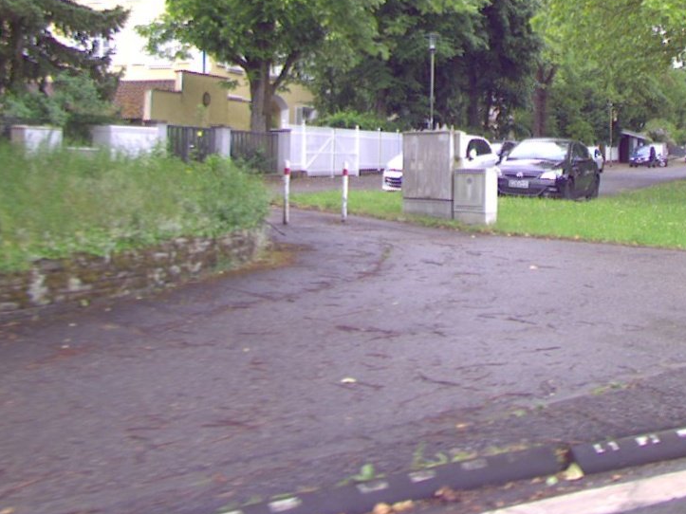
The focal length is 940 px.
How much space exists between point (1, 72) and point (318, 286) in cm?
1597

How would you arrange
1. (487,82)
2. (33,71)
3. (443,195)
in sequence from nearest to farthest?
(443,195) < (33,71) < (487,82)

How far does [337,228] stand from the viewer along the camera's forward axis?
14.0m

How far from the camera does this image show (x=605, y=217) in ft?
52.0

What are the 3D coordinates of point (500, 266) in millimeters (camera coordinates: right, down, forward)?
(1782, 107, 10520)

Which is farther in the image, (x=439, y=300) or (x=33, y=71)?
(x=33, y=71)

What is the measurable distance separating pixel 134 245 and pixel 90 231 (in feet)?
1.19

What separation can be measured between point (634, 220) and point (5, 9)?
46.6ft

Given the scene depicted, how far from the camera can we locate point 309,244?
39.2 ft

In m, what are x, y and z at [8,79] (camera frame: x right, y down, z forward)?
(-7.90, -4.10, 22.84)

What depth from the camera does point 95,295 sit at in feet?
25.3

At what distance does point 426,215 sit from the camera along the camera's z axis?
1565cm

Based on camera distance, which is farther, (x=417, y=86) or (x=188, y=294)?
(x=417, y=86)

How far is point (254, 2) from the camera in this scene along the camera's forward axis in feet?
92.6

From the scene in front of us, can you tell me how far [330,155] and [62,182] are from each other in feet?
79.4

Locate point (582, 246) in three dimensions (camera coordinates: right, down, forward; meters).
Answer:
(3.30, -0.13, 12.78)

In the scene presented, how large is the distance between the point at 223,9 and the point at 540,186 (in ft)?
46.0

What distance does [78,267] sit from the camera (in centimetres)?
754

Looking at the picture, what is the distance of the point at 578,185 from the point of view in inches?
803

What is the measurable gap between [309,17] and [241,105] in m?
6.22

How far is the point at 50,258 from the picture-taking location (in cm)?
727

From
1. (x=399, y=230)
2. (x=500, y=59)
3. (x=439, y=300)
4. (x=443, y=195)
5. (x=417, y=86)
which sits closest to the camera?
(x=439, y=300)

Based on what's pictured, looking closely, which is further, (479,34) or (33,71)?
(479,34)
